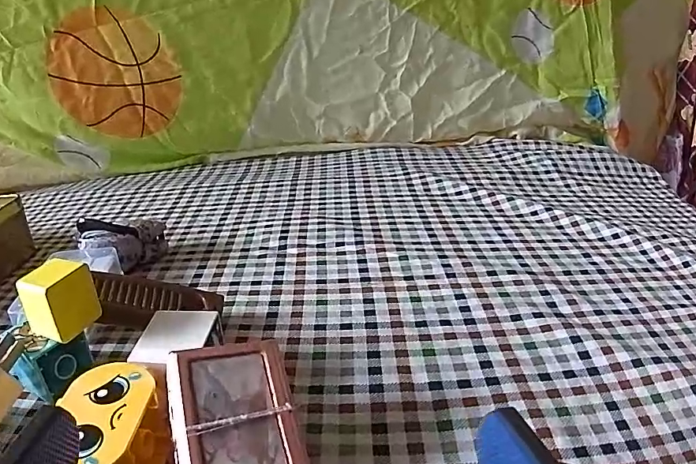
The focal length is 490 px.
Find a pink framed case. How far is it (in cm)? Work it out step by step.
Location: (244, 446)
Edge pixels: (174, 452), (302, 437)
Apparent size = sqrt((302 - 174)^2 + (452 - 437)^2) = 129 px
True size: about 4.3 cm
Distance from the camera = focal length * true size / apparent size = 490 * 4.3 / 129 = 16.3 cm
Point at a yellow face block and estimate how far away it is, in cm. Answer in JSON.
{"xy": [114, 458], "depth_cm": 14.5}
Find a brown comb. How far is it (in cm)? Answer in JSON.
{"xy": [157, 297], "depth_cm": 25.4}
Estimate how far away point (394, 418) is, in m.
0.190
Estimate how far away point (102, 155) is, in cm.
54.1
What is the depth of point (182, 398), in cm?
16.2
